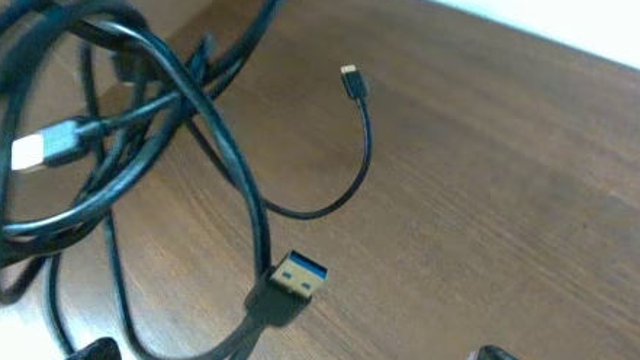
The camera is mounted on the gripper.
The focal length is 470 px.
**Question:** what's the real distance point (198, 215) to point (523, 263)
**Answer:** 353 millimetres

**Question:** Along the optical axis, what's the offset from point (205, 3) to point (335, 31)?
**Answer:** -142 millimetres

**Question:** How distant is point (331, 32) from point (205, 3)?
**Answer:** 277 millimetres

